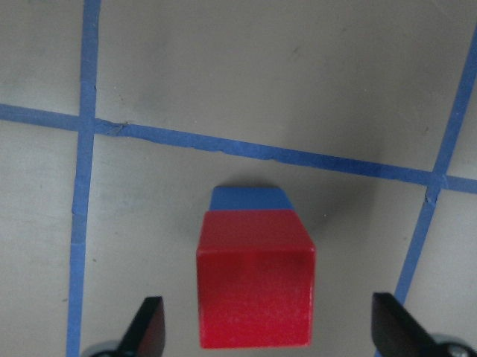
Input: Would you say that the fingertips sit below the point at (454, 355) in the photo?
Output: no
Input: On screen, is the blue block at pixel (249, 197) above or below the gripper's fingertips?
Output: above
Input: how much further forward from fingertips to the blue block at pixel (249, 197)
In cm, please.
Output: 5.9 cm
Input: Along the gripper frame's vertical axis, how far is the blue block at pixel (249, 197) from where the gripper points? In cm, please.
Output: 4.2 cm up
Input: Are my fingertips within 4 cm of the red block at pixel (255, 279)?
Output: yes
